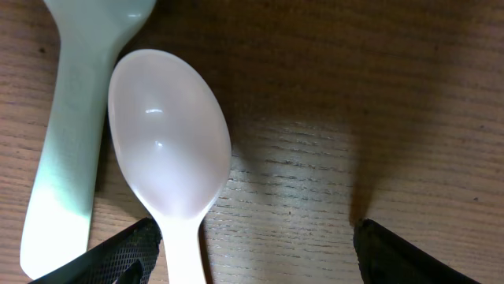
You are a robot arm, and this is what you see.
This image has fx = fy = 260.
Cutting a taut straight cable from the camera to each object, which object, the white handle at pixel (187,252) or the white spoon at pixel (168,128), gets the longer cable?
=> the white handle
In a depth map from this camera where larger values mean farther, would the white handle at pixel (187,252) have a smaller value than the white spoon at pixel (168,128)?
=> no
